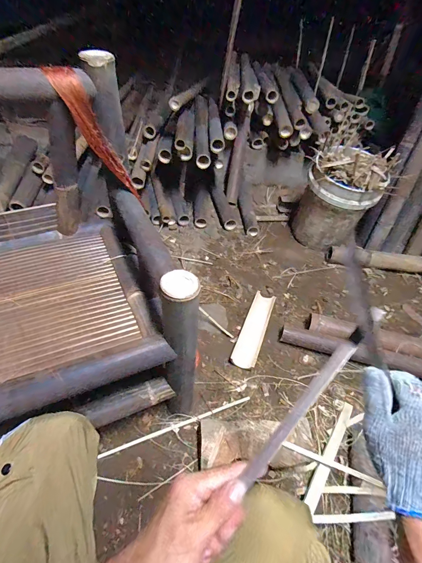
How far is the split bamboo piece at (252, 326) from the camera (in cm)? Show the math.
Opposite edges: (267, 297), (239, 368)
True size ≈ 27.7 cm
Size in pixels = √((267 - 239)² + (368 - 297)²) = 76 px
Focal length ≈ 290 px
Distance = focal length · true size / size in pixels = 290 · 27.7 / 76 = 105.7 cm
